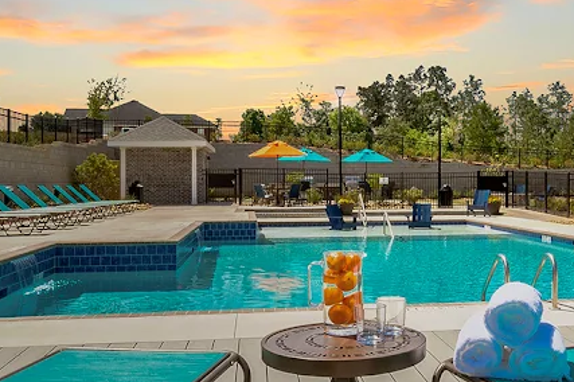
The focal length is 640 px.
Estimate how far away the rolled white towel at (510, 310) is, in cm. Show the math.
Edges: (513, 281), (513, 348)
Actual size ≈ 22.7 cm
Size in pixels = 348 − 281 = 67 px
Distance from the camera = focal length × actual size ÷ size in pixels = 640 × 22.7 ÷ 67 = 216.8 cm
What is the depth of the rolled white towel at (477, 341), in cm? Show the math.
Edges: (477, 313), (478, 377)
Actual size ≈ 22.1 cm
Size in pixels = √((478 − 477)² + (377 − 313)²) = 64 px
Distance from the camera = focal length × actual size ÷ size in pixels = 640 × 22.1 ÷ 64 = 221.0 cm
